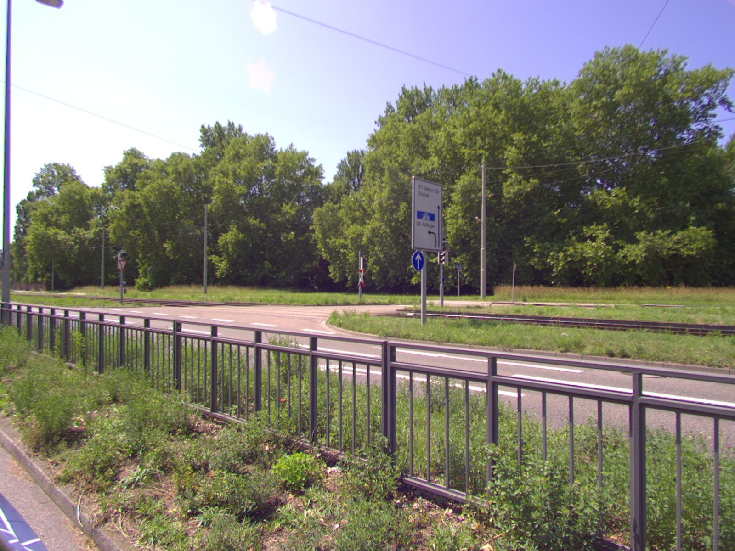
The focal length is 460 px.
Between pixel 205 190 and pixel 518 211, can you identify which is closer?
pixel 518 211

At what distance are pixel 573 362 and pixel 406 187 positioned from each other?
40.7 m

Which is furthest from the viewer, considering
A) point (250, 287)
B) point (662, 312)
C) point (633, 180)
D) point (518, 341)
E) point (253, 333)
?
point (250, 287)

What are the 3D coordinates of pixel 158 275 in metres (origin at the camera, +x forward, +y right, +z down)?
(66.13, -30.51, 0.03)

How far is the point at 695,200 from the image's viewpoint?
4017cm

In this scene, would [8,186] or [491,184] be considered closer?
[8,186]

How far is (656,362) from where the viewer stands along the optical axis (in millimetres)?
9015

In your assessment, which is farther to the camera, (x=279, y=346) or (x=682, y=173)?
(x=682, y=173)

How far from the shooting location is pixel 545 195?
44359mm

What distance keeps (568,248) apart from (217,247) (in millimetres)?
46701

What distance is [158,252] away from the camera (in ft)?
221

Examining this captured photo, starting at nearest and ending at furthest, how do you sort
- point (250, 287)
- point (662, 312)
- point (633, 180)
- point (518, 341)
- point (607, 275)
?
1. point (518, 341)
2. point (662, 312)
3. point (607, 275)
4. point (633, 180)
5. point (250, 287)

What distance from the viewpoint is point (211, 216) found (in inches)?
2581

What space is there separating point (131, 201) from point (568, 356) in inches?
2740

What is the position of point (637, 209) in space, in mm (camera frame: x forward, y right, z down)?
(38814, 22546, -5334)

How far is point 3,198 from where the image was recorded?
1115 centimetres

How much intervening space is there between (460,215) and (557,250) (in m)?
9.02

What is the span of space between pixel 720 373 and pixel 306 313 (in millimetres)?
18043

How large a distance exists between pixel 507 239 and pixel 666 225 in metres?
13.2

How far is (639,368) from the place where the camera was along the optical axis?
8906mm

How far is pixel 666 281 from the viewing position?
130 feet

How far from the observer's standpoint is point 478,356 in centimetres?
1055

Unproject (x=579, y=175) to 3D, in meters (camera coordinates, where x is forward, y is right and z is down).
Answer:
(44.29, 20.23, -9.28)
